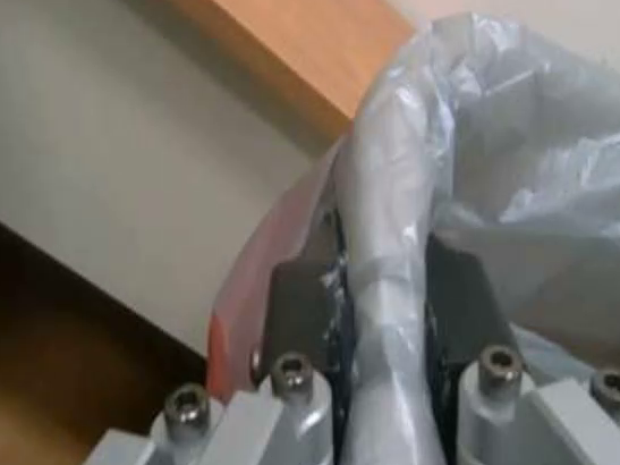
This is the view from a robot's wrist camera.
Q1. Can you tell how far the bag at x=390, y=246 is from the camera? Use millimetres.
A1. 120 millimetres

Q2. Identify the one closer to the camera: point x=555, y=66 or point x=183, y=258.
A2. point x=555, y=66

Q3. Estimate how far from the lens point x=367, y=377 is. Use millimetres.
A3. 110 millimetres

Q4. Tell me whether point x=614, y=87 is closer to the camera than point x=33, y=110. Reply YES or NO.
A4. YES

